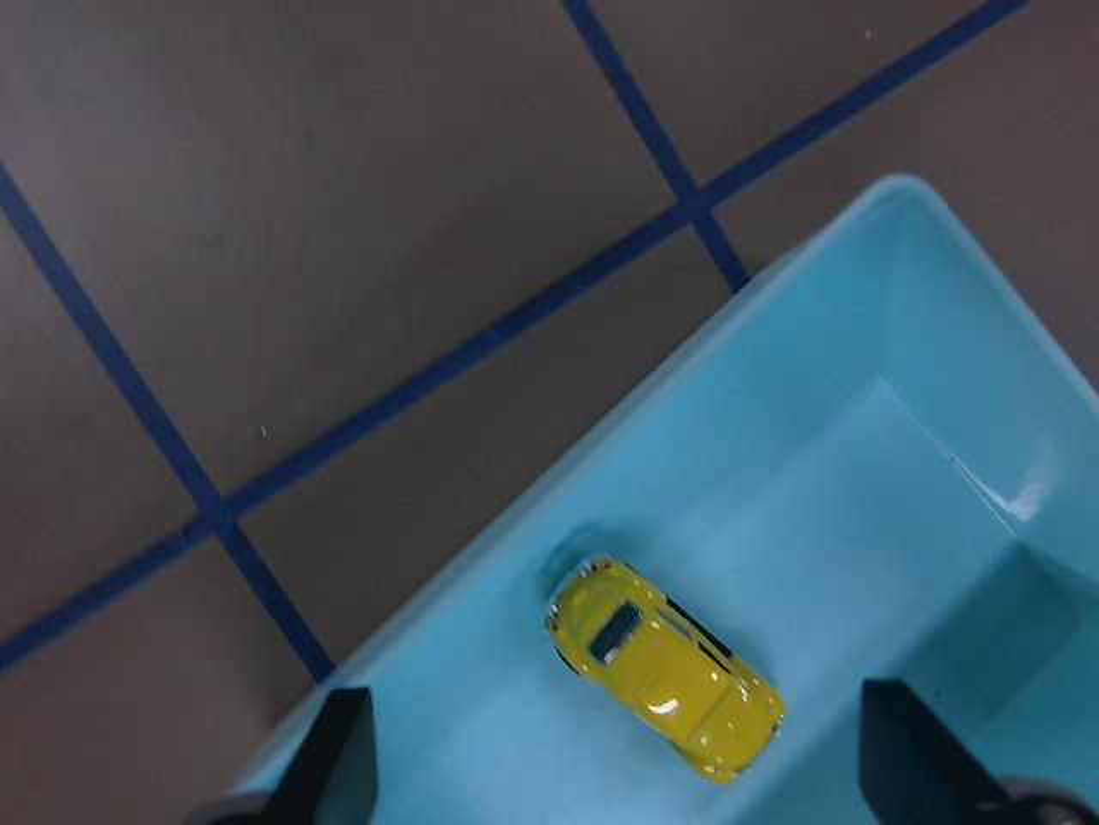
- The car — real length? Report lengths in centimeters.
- about 10.4 cm
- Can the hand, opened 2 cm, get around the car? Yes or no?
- no
